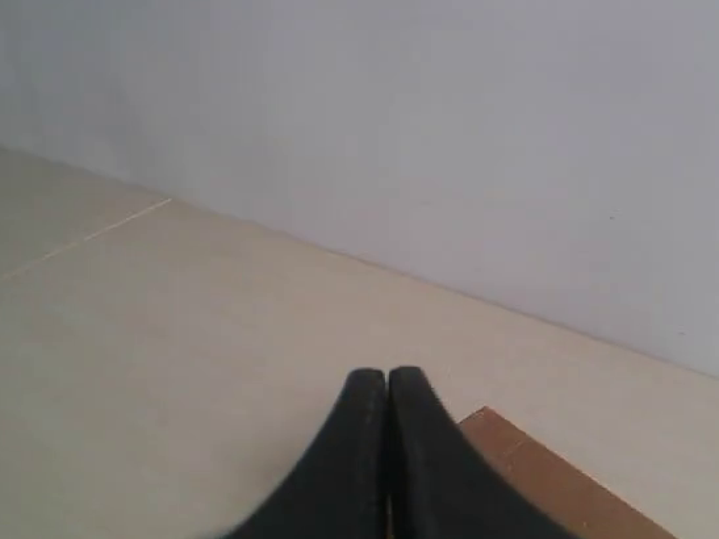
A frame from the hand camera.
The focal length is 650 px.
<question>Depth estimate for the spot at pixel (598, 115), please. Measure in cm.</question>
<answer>64.9 cm</answer>
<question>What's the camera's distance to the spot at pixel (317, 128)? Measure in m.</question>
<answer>0.871 m</answer>
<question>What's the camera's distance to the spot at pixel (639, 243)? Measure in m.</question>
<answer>0.697 m</answer>
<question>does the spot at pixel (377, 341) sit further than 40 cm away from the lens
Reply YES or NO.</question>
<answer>YES</answer>
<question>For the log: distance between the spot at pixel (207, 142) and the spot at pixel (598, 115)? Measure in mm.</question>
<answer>608 mm</answer>
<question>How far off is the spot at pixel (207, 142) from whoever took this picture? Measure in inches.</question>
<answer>40.0 in</answer>
